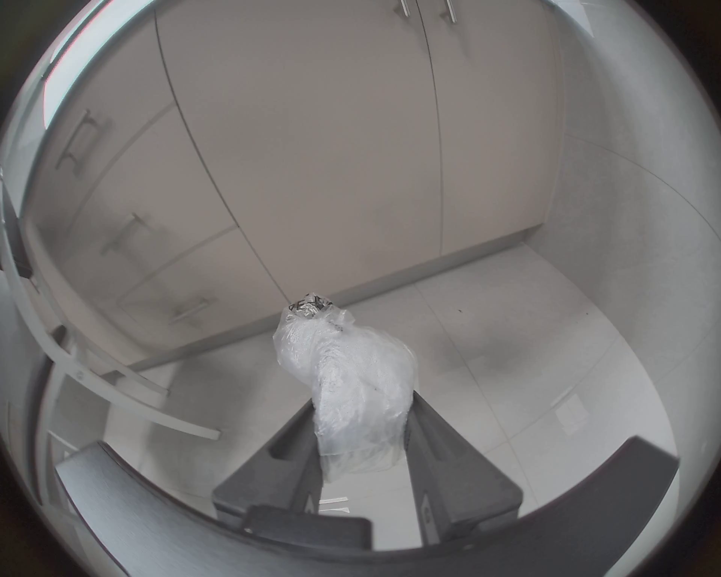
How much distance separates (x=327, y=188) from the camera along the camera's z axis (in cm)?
29.4

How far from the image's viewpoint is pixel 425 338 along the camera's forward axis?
442 mm

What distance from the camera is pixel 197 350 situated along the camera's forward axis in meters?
0.549

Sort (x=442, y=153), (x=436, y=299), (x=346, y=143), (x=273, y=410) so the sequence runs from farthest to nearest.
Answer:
(x=436, y=299)
(x=273, y=410)
(x=442, y=153)
(x=346, y=143)

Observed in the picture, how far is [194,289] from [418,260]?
0.516 meters

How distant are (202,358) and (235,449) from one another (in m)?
0.357

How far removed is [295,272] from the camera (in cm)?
39.0

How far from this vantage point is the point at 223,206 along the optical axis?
0.867ft

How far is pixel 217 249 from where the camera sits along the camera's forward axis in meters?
0.309

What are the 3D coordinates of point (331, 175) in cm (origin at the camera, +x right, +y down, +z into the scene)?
(-4.6, -17.9, 28.2)

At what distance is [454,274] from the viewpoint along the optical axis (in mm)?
558

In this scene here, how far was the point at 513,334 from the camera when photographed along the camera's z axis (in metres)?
0.385

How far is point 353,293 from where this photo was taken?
1.779ft

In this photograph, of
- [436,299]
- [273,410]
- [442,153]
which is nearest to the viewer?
[442,153]

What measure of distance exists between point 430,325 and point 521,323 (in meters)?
0.235

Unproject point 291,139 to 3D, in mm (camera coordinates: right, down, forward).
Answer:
(-100, -216, 231)

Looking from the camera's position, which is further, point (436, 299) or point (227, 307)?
point (436, 299)

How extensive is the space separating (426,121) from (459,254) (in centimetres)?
38.7

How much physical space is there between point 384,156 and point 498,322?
0.448 meters

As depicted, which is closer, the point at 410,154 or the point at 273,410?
the point at 410,154

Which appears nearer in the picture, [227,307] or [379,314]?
[227,307]

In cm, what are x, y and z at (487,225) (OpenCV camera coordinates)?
(32.1, -15.9, 42.4)

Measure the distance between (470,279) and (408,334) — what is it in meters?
0.261
